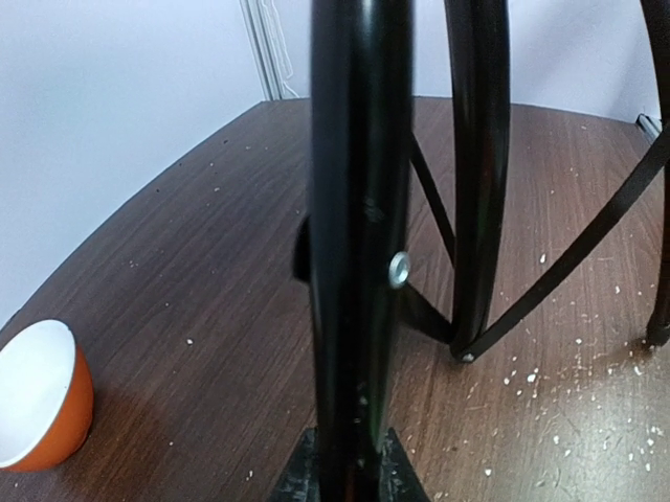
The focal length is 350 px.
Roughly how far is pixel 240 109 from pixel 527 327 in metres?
0.635

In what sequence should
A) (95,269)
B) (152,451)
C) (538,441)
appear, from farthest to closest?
(95,269), (152,451), (538,441)

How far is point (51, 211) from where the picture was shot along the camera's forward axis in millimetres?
339

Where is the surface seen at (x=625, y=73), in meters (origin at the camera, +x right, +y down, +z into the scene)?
(0.461, -0.309, 0.394)

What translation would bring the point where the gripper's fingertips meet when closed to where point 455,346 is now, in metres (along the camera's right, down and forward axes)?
(0.060, -0.005, 0.090)

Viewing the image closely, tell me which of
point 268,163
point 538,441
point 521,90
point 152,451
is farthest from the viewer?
point 521,90

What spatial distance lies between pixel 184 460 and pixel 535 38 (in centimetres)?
67.3

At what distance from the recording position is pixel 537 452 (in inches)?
5.72

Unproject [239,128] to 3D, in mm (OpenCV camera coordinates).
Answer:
(-183, -231, 563)

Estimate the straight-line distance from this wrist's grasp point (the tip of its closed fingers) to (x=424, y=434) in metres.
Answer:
0.093

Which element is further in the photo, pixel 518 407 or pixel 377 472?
pixel 518 407

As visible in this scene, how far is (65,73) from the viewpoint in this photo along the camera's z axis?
310 millimetres

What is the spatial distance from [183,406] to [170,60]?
52.0 centimetres

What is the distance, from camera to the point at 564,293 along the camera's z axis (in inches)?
8.39

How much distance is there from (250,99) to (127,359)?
580 millimetres

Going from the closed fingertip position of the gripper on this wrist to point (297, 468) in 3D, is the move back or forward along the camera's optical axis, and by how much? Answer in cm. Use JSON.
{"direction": "back", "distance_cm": 2.8}

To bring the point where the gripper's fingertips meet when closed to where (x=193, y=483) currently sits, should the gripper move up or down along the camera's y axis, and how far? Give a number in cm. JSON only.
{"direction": "down", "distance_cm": 7.4}

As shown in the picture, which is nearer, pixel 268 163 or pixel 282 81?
pixel 268 163

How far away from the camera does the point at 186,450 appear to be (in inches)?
6.93

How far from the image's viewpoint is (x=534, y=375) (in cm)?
17.7

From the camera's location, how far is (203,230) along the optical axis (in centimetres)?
34.1

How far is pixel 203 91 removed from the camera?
53.6cm

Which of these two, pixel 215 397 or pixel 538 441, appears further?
pixel 215 397

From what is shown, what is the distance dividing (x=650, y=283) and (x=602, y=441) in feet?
0.457

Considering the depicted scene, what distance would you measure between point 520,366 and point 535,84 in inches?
19.67

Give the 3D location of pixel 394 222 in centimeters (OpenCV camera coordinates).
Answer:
(0.6, -0.5, 4.1)

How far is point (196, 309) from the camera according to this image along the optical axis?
0.262 meters
